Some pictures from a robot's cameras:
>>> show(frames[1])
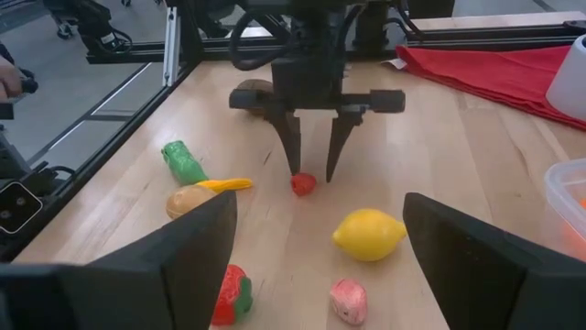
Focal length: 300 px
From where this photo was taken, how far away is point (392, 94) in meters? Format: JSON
{"answer_m": 0.278}
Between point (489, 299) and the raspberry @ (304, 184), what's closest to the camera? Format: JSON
{"answer": "point (489, 299)"}
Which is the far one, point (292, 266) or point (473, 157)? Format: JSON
{"answer": "point (473, 157)"}
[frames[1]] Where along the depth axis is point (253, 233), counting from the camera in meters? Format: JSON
{"answer_m": 0.296}
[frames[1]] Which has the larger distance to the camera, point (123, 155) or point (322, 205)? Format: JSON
{"answer": "point (123, 155)"}
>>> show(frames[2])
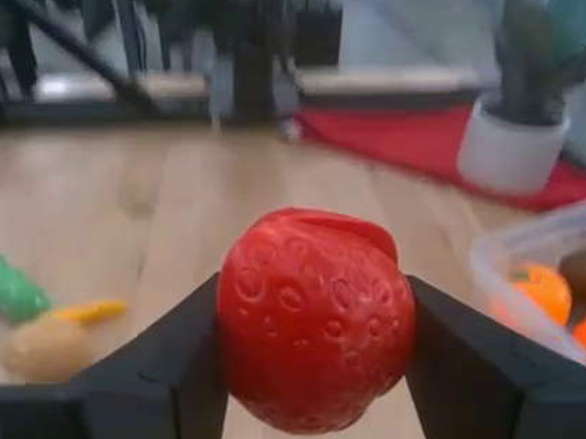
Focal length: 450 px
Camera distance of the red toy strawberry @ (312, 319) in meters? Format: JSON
{"answer_m": 0.081}
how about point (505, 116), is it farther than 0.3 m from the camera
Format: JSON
{"answer": true}
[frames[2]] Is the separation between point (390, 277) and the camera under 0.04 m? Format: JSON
{"answer": false}
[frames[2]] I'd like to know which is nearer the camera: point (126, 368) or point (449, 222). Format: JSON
{"answer": "point (126, 368)"}
